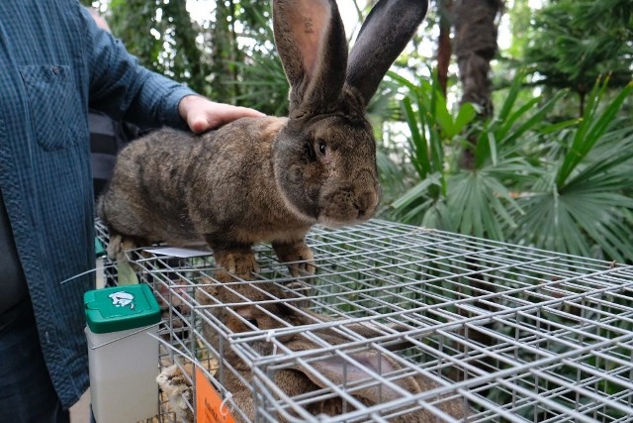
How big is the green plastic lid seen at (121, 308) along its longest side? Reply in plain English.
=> around 9.2 cm
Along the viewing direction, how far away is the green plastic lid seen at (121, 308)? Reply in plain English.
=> About 97.8 cm from the camera.
